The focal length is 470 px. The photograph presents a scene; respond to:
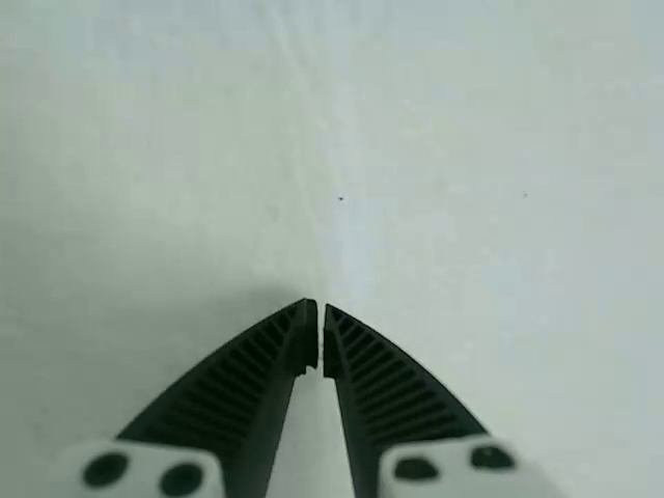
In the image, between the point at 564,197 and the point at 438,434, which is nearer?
the point at 438,434

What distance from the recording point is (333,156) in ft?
0.444

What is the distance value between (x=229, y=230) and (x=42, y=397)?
65 mm

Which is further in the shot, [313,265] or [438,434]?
[313,265]

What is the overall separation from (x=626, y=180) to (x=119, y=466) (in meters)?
0.157

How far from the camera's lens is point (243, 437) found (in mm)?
84

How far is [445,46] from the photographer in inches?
5.49

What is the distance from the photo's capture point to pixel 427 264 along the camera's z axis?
0.461 feet

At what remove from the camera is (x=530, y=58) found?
0.468 ft

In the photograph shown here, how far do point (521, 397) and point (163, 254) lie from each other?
0.114 m

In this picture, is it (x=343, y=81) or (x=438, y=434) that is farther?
(x=343, y=81)

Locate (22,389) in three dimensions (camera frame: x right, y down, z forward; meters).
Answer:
(-0.079, 0.038, 0.123)

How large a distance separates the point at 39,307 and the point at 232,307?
0.162 feet

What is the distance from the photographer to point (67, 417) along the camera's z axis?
0.411 ft

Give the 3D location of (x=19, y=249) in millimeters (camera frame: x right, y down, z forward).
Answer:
(-80, 2, 123)

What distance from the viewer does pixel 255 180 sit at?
0.132 m

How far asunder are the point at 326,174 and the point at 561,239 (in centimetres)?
7.6

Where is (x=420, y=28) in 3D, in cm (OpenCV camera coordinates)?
(2.7, -6.2, 13.8)

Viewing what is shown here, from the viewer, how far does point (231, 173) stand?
131mm

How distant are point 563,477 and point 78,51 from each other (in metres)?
0.189

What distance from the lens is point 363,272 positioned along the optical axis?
13.8 cm
